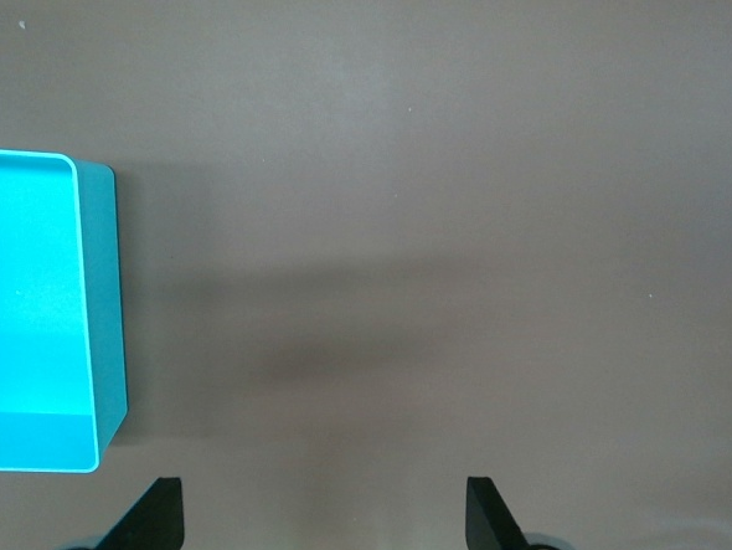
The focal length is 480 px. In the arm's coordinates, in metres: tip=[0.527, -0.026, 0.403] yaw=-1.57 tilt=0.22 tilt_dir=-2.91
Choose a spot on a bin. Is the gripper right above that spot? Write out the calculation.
Bin: at (99, 312)
Spot straight below the gripper: (328, 252)
Offset right in the image ≈ -0.230 m
Offset up in the image ≈ -0.040 m
Image right, in the arm's axes = (cos(yaw), sin(yaw)) = (cos(-1.57), sin(-1.57)) = (0.001, -1.000)
Image up, in the arm's axes = (-sin(yaw), cos(yaw)) = (1.000, 0.001)
Move = offset right × image right + offset up × image up = -0.230 × (0.001, -1.000) + (-0.040) × (1.000, 0.001) = (-0.040, 0.230) m
New position = tip + move = (0.527, -0.026) + (-0.040, 0.230) = (0.487, 0.204) m
Length of the move = √((-0.040)² + 0.230²) = 0.233 m
Lined up (within 0.02 m)? 0.233 ≥ 0.02, so no
